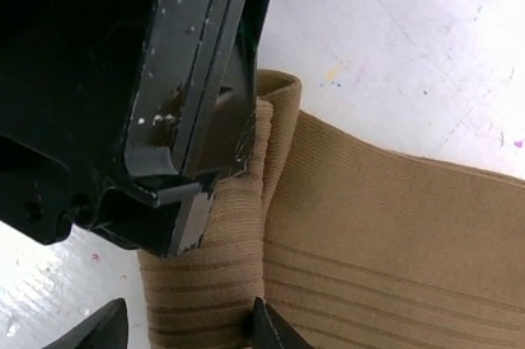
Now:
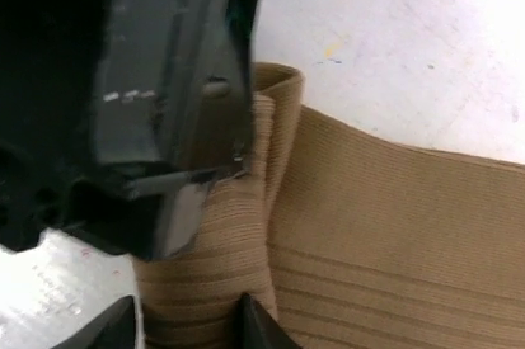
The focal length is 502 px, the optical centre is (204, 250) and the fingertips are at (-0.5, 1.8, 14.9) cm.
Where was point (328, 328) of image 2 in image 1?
[318, 321]
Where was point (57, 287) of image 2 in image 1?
[68, 289]
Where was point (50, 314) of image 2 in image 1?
[60, 314]
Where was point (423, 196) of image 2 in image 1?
[412, 200]
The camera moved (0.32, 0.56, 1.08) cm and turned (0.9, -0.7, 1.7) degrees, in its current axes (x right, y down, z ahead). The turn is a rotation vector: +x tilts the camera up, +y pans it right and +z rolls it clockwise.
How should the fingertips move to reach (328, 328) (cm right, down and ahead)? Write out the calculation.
Match in image 1: (318, 321)
Lens distortion: small
With the camera's turn undone = (318, 321) rotated by (-0.9, 0.7, -1.7) degrees = (327, 326)
Parallax in y = 326 - 328 = -2 px, too small to triangulate
Estimated depth: about 16.7 cm
Right of the camera = (x - centre x) * depth / focal length = (328 - 204) * 16.7 / 502 = 4.1 cm
Down from the camera = (y - centre y) * depth / focal length = (328 - 250) * 16.7 / 502 = 2.6 cm
From the fingertips = (right, down, depth) - fingertips = (4.1, 2.6, 16.7) - (-0.5, 1.8, 14.9) = (4.6, 0.8, 1.8) cm
Would the fingertips close on that exact spot? no
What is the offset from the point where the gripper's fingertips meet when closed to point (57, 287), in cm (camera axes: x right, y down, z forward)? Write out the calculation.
Match in image 1: (68, 289)
Lens distortion: small
With the camera's turn undone = (68, 289) rotated by (-0.9, 0.7, -1.7) degrees = (76, 301)
Parallax in x = 76 - 57 = 19 px
Pixels from centre = 76 - 204 = -128 px
Depth = (focal length * move right - pixels from centre * move ahead) / parallax = (502 * 0.32 - (-128) * 1.08) / 19 = (160.64 - (-138.24)) / 19 = 298.88 / 19 = 15.7 cm
Right of the camera = (x - centre x) * depth / focal length = (57 - 204) * 15.7 / 502 = -4.6 cm
Down from the camera = (y - centre y) * depth / focal length = (287 - 250) * 15.7 / 502 = 1.2 cm
From the fingertips = (right, down, depth) - fingertips = (-4.6, 1.2, 15.7) - (-0.5, 1.8, 14.9) = (-4.1, -0.6, 0.8) cm
Would the fingertips close on that exact spot? maybe
